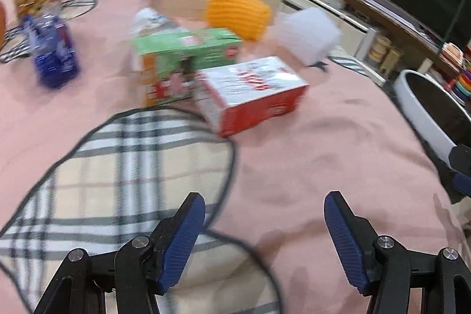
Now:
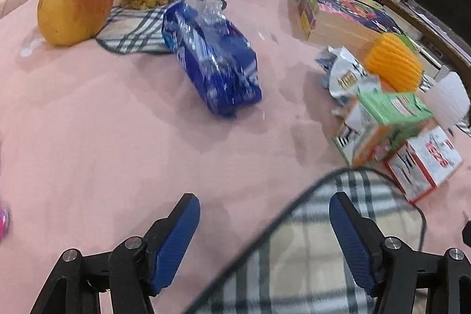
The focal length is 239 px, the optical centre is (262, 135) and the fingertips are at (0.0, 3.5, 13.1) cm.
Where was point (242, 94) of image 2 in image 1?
[60, 68]
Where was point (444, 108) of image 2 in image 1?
[299, 44]
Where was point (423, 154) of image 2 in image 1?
[225, 81]
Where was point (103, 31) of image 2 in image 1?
[2, 49]
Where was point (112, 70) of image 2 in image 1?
out of view
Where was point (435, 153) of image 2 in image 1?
[252, 80]
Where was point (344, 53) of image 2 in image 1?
[144, 12]
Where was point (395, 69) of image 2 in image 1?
[230, 17]
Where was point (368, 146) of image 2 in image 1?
[148, 82]
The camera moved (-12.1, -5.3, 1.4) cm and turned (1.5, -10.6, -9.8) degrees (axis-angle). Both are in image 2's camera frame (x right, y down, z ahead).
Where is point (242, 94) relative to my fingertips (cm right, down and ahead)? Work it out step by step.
Match in image 1: (60, 68)
Lens distortion: too large to triangulate
Depth by eye ≈ 16.1 cm
Right of the camera = (x - centre x) * depth / focal length = (242 - 262) * 16.1 / 239 = -1.3 cm
Down from the camera = (y - centre y) * depth / focal length = (94 - 135) * 16.1 / 239 = -2.8 cm
From the fingertips = (right, down, depth) - fingertips = (-1.3, -2.8, 16.1) - (0.0, 3.5, 13.1) = (-1.3, -6.3, 3.0) cm
Would the fingertips close on that exact spot? no
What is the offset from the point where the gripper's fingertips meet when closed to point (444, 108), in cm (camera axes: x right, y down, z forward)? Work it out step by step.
Match in image 1: (299, 44)
Lens distortion: too large to triangulate
Depth by eye ≈ 22.7 cm
Right of the camera ≈ 22.1 cm
Down from the camera ≈ -3.2 cm
From the fingertips = (right, down, depth) - fingertips = (22.1, -3.2, 22.7) - (0.0, 3.5, 13.1) = (22.1, -6.7, 9.6) cm
Would the fingertips close on that exact spot? no
